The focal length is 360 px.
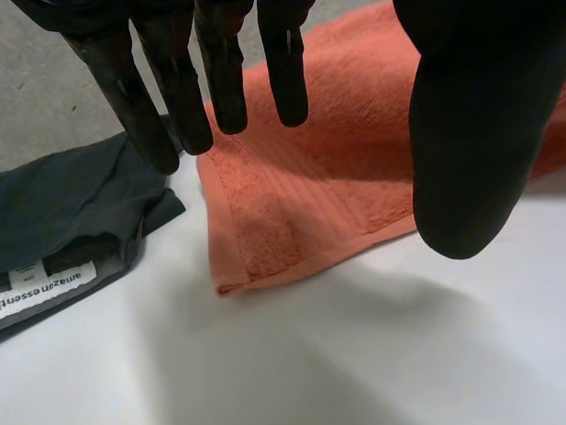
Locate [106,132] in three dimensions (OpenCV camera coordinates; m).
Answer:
(-0.276, -0.125, 0.565)

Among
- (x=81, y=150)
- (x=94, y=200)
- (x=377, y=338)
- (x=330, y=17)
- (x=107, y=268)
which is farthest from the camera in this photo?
(x=330, y=17)

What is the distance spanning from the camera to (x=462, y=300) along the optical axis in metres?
0.144

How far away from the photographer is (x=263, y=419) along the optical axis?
12.8 cm

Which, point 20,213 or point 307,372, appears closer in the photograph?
point 307,372

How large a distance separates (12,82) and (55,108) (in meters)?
0.056

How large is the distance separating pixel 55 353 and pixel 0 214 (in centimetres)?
12.0

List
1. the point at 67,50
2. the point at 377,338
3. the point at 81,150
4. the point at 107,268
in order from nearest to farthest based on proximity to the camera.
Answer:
the point at 377,338
the point at 107,268
the point at 81,150
the point at 67,50

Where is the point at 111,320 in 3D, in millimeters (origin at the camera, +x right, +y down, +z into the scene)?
(-91, 57, 189)

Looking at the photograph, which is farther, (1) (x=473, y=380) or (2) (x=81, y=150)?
(2) (x=81, y=150)

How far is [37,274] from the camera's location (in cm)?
22.6

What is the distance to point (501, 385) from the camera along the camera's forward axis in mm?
118

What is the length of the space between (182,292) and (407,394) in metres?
0.119

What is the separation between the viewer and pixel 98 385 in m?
0.156

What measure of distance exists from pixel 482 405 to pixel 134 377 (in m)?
0.137

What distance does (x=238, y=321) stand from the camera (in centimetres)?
16.3

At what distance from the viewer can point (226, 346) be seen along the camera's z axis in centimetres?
15.5

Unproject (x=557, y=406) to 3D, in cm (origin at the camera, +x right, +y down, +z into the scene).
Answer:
(8.7, 6.1, 11.2)

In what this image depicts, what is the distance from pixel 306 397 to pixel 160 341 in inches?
2.97

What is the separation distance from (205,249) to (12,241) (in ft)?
0.405

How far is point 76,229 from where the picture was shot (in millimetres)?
217

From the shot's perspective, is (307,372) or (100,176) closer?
(307,372)

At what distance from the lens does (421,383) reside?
12.6 cm
